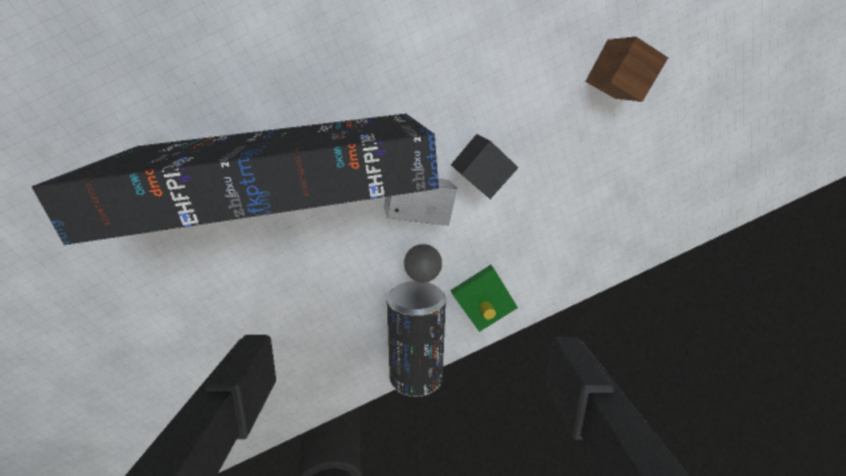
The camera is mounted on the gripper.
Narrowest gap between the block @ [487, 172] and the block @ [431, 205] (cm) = 1.3
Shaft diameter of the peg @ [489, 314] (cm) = 1.5
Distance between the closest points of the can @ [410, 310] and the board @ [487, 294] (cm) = 2.0
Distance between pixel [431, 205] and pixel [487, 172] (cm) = 6.4
